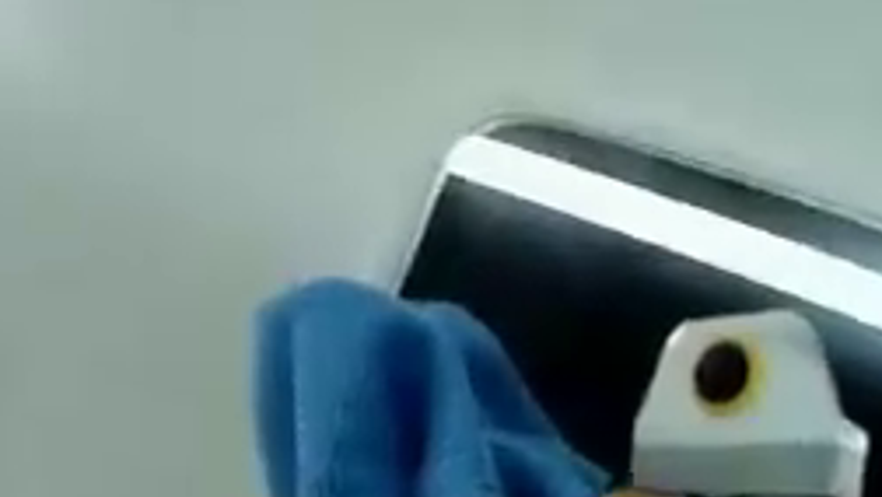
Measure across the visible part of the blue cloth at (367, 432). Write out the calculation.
Real size ~ 5.0 cm
Opposite edges: (257, 432), (554, 432)
Apparent size = 554 - 257 = 297 px
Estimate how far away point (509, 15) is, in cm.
14.9
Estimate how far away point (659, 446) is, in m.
0.11
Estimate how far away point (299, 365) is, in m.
0.12
